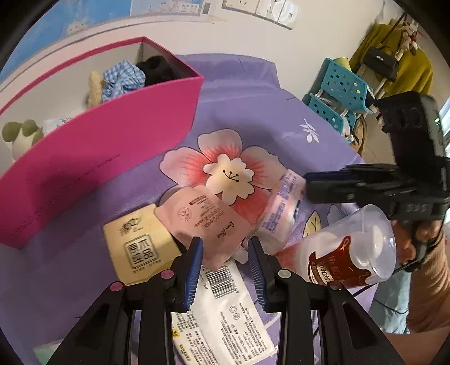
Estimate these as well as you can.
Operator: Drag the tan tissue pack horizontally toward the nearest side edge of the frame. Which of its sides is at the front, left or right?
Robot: left
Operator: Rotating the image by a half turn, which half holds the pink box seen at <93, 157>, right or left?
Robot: right
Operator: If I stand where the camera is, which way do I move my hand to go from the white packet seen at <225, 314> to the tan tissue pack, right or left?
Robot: left
